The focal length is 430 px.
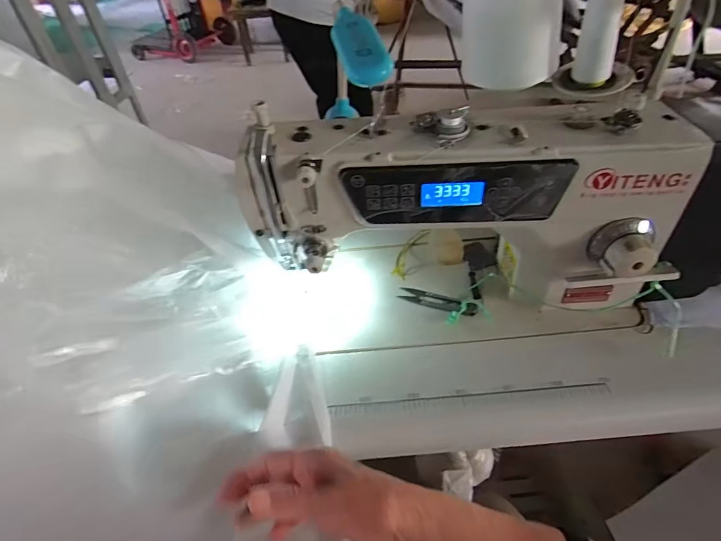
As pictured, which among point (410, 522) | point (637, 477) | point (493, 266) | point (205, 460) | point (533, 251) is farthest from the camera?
point (637, 477)

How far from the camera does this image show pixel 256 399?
434mm

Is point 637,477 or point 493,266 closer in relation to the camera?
point 493,266

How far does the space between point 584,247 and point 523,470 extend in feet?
2.125

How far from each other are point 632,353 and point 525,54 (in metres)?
0.448

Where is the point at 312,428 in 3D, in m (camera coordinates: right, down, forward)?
(-0.045, 0.149, 0.409)

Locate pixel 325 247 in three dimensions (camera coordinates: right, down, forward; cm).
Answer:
(-3.4, -2.4, 43.4)

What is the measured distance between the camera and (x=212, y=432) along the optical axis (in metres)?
0.402

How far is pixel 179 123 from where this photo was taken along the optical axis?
7.744 feet

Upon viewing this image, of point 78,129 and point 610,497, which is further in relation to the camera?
point 610,497

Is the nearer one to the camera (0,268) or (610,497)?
(0,268)

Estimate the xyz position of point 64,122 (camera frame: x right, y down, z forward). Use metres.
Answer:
(-0.291, -0.147, 0.439)

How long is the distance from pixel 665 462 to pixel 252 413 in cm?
83.1

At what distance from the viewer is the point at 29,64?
1.565 feet

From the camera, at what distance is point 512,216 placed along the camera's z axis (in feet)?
1.296

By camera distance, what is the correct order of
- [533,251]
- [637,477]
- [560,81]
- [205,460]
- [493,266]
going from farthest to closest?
[637,477] → [560,81] → [493,266] → [533,251] → [205,460]

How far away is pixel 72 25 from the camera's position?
1.456 m

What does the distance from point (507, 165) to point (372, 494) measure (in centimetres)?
28.3

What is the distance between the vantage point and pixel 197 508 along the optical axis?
375mm

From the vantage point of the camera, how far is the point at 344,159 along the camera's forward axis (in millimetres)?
372

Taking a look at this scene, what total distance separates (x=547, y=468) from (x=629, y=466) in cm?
17.4

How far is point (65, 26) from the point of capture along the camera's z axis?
4.710 ft

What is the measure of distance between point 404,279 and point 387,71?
0.330 m
